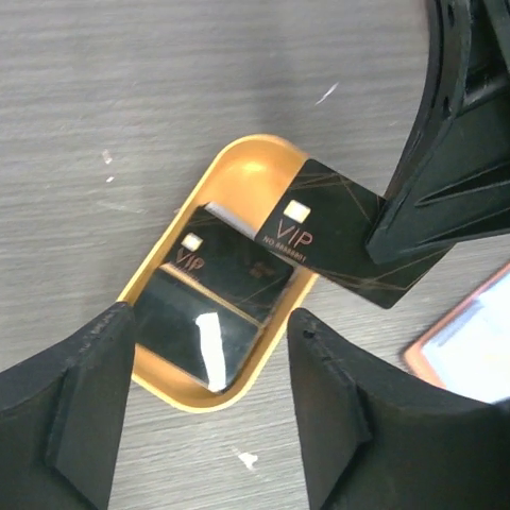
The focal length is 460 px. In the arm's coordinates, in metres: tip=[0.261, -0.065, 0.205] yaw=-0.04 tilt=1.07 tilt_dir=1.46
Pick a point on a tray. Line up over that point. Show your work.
Tray: at (196, 401)
Going straight down, the gripper lands at: (179, 331)
Gap right in the image: about 0.011 m
Gap up in the image: about -0.046 m
Image right, in the arm's axes = (cos(yaw), sin(yaw)) = (cos(-0.04), sin(-0.04)) = (0.999, -0.040)
Image up, in the arm's axes = (-sin(yaw), cos(yaw)) = (0.040, 0.999)
Move = gap right * image right + gap up * image up = 0.011 * (0.999, -0.040) + (-0.046) * (0.040, 0.999) = (0.009, -0.046) m
Goal = tip + move = (0.261, -0.065) + (0.009, -0.046) = (0.270, -0.111) m
Length of the move = sqrt(0.009^2 + (-0.046)^2) = 0.047 m
Lined up already (within 0.02 m)? 0.047 >= 0.02, so no
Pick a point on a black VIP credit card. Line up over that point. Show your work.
Black VIP credit card: at (336, 238)
Going straight down, the gripper lands at: (179, 331)
Gap right in the image: about 0.070 m
Gap up in the image: about 0.042 m
Image right, in the arm's axes = (cos(yaw), sin(yaw)) = (cos(-0.04), sin(-0.04)) = (0.999, -0.040)
Image up, in the arm's axes = (-sin(yaw), cos(yaw)) = (0.040, 0.999)
Move = gap right * image right + gap up * image up = 0.070 * (0.999, -0.040) + 0.042 * (0.040, 0.999) = (0.072, 0.039) m
Goal = tip + move = (0.261, -0.065) + (0.072, 0.039) = (0.333, -0.026) m
Length of the move = sqrt(0.072^2 + 0.039^2) = 0.082 m
Lined up already (within 0.02 m)? 0.082 >= 0.02, so no
